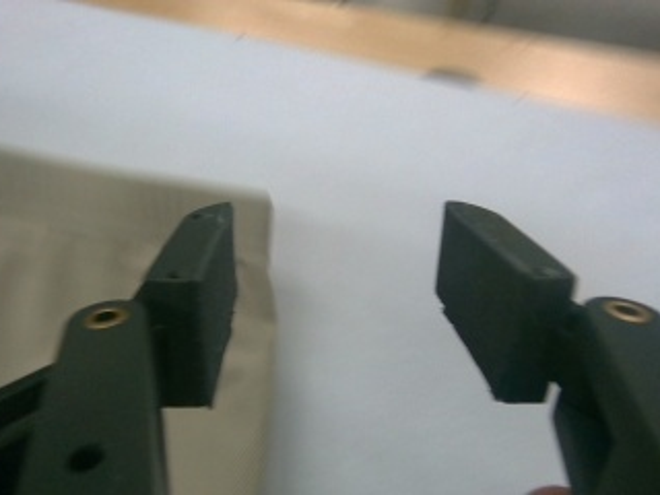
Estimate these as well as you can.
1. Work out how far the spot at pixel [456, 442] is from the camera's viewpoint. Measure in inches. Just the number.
6.4
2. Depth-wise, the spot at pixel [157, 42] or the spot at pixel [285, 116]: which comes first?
spot at pixel [285, 116]
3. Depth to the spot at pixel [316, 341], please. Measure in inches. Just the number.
7.3
